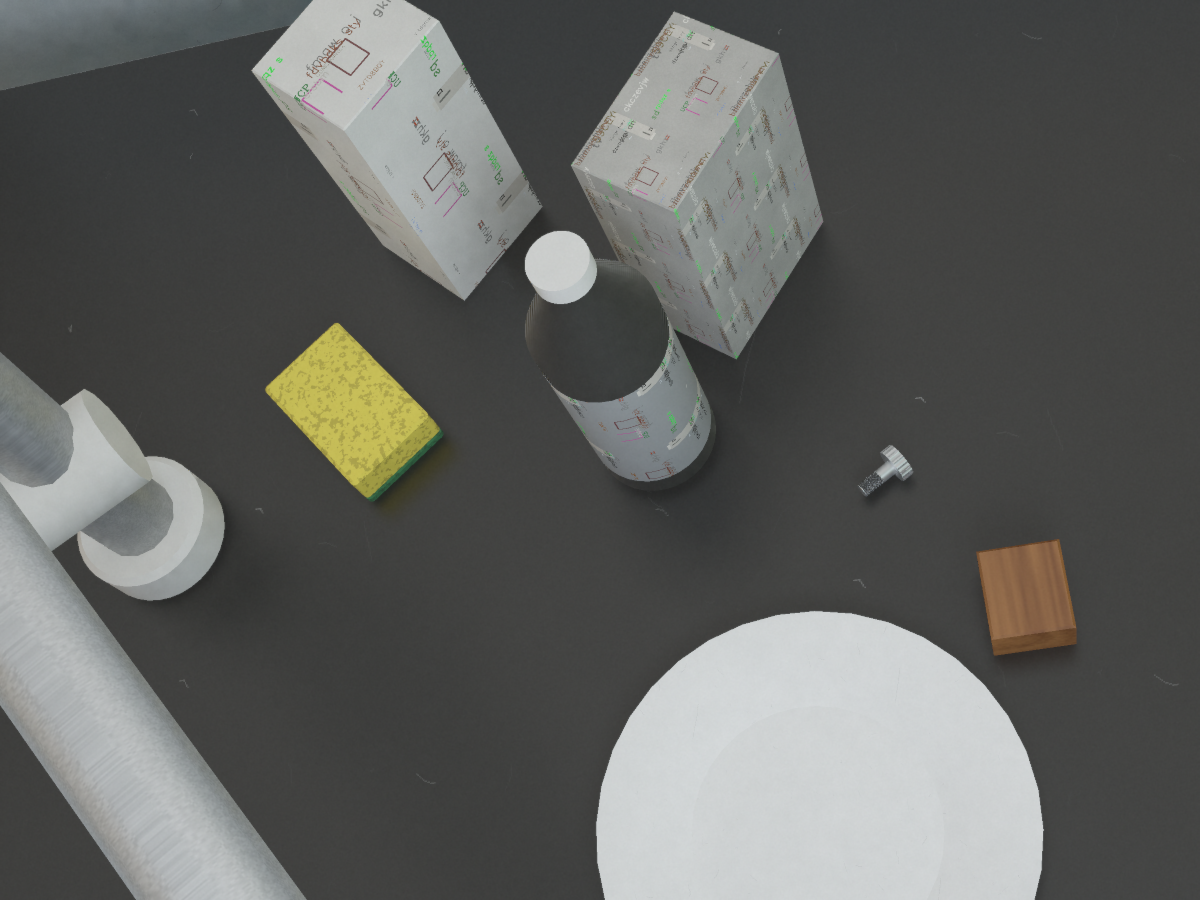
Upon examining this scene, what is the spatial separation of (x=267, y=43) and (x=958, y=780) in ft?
2.106

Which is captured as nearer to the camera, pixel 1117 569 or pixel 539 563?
pixel 1117 569

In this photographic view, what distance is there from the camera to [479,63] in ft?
3.571

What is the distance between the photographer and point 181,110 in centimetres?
113.3

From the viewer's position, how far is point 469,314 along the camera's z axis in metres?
1.024

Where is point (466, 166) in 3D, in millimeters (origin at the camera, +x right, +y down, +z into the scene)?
(-73, -154, 955)

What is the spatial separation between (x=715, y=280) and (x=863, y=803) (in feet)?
0.892

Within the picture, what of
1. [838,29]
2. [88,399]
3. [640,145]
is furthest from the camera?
[838,29]

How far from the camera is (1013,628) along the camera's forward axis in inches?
33.35

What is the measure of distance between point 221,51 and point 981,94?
48.9 cm

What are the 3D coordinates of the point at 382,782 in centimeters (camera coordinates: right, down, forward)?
(-11.5, 17.6, 93.1)

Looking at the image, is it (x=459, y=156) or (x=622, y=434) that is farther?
(x=459, y=156)

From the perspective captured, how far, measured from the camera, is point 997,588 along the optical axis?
33.71 inches

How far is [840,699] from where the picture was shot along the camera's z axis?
882 mm

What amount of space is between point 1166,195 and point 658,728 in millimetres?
395

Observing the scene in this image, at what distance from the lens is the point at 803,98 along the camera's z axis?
102.2cm

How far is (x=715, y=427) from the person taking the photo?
3.143 feet
